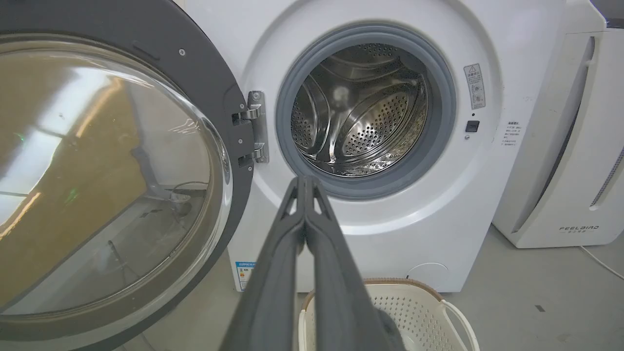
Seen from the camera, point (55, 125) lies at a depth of 8 in.
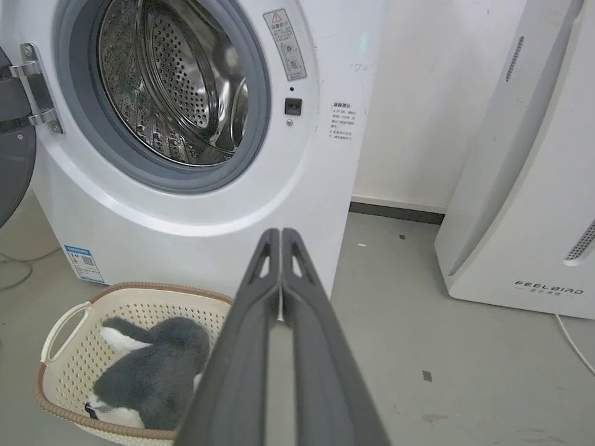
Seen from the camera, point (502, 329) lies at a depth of 29 in.
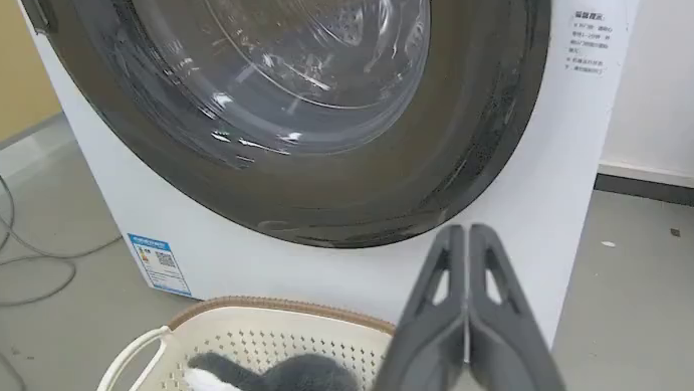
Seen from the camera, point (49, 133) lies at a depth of 51 in.
